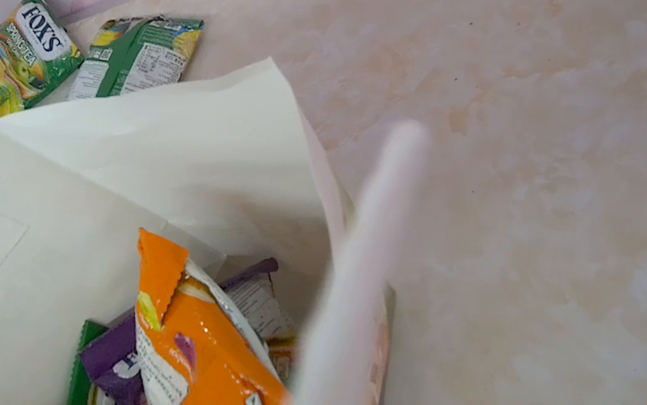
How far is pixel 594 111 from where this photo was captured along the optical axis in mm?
399

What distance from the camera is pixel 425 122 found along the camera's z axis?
16.60 inches

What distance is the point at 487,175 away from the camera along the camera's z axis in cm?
39.8

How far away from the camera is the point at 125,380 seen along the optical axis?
269mm

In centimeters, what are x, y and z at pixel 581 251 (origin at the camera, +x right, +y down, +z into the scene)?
(15.9, 2.8, 37.0)

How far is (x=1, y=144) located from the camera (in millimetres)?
171

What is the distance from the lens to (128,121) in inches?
6.94

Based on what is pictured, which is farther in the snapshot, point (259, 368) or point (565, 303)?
point (565, 303)

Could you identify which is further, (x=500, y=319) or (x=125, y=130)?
(x=500, y=319)

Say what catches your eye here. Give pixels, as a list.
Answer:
- purple packet (126, 370)

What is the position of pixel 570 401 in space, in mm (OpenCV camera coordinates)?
(139, 107, 343)

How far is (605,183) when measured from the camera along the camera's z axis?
38.1 cm

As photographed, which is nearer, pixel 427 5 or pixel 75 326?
pixel 75 326

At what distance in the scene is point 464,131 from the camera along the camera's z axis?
0.413 meters

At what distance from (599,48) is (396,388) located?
27.3 cm

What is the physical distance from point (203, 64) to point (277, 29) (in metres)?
0.079

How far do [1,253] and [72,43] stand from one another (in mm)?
399

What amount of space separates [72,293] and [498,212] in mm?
285
